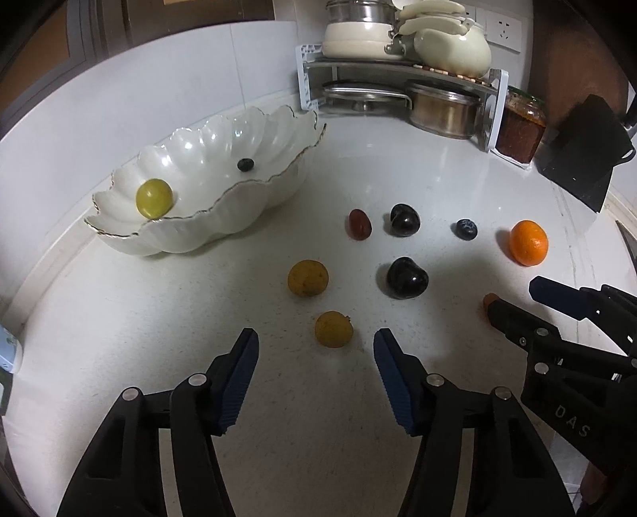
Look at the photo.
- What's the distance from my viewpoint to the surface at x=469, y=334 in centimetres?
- 14.1 centimetres
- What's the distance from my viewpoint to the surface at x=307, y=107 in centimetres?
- 44.6 centimetres
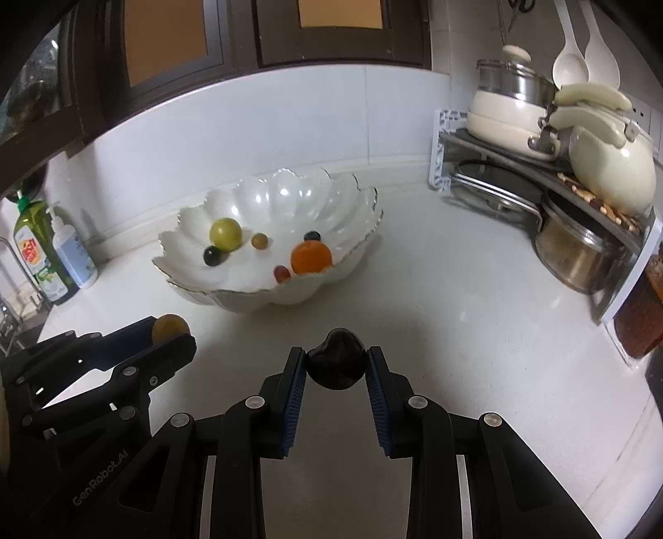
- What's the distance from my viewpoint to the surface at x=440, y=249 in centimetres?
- 32.3 centimetres
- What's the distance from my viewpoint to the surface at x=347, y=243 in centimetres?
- 29.6 centimetres
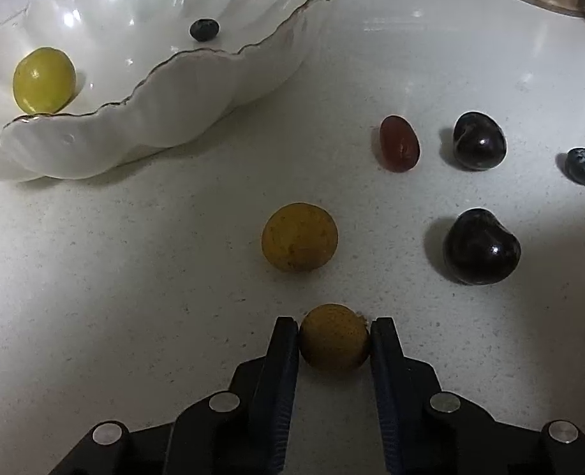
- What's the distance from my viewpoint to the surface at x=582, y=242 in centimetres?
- 14.3 centimetres
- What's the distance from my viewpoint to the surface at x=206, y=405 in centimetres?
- 7.7 centimetres
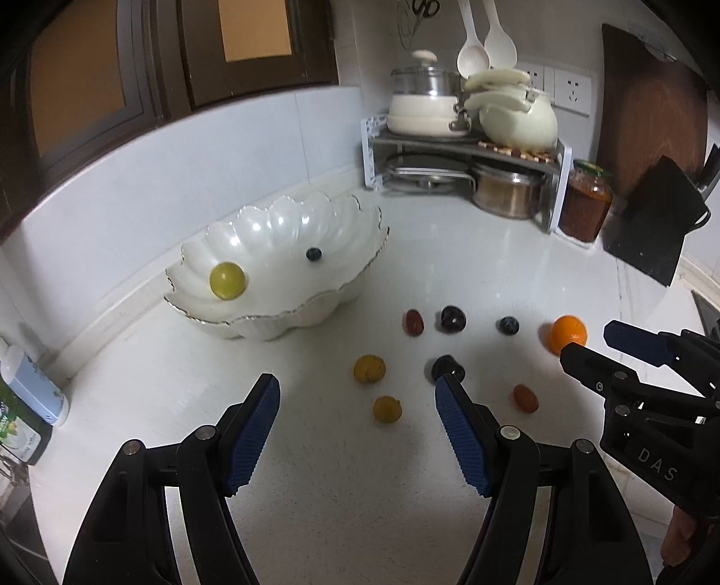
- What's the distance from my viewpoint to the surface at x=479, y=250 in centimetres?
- 38.8 centimetres
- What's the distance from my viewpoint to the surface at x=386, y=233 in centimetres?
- 29.8 centimetres
